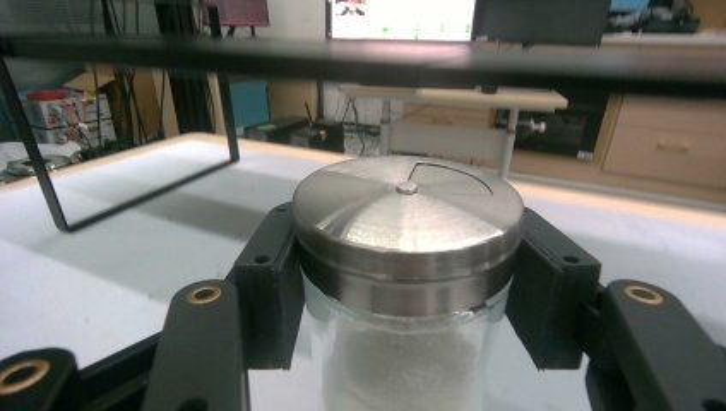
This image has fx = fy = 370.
### distance from camera to the spot at pixel (642, 189)?
2371 millimetres

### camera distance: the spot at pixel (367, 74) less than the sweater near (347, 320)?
I can't find the sweater in this picture.

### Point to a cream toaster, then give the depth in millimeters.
I can't tell, because I don't see any cream toaster.

### Where along the depth axis is the spot at pixel (595, 29), counting from the camera?
1651 millimetres

### Give the pixel coordinates of the brushed steel lid.
(408, 213)

